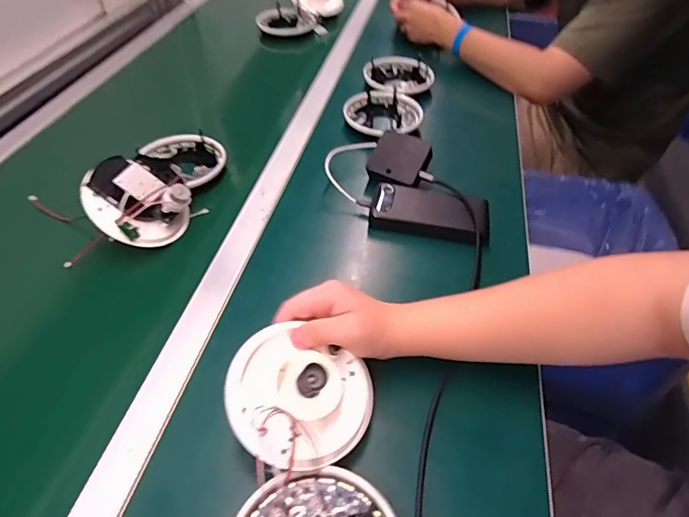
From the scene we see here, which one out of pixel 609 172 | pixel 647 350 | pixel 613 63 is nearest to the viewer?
pixel 647 350

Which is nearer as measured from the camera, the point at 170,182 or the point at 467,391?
the point at 467,391

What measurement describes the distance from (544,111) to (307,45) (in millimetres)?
568

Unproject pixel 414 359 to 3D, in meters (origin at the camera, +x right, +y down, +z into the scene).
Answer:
(0.070, 0.100, 0.456)

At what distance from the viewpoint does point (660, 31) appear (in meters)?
0.795

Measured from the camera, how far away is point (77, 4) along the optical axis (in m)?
1.036

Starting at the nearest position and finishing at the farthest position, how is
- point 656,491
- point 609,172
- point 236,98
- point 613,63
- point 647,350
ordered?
point 647,350 → point 656,491 → point 613,63 → point 609,172 → point 236,98

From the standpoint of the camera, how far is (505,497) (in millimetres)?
389

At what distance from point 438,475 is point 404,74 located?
76.7 centimetres

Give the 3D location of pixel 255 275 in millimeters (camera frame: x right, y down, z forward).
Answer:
(-109, 21, 571)

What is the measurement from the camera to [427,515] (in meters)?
0.384

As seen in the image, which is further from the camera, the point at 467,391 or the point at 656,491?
the point at 656,491

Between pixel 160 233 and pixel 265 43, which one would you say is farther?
pixel 265 43

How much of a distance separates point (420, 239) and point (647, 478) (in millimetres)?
377

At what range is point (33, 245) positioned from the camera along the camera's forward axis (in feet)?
3.324

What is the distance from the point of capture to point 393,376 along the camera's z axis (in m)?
0.450

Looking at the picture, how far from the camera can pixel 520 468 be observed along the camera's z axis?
1.320ft

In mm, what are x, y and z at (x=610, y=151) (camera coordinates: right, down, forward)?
(592, -237, 1020)

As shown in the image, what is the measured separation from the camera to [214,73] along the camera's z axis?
157.9 cm

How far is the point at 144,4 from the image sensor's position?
1.159 metres

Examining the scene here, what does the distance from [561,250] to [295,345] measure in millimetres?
863

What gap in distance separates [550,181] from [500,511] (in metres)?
0.770

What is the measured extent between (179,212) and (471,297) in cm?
37.9
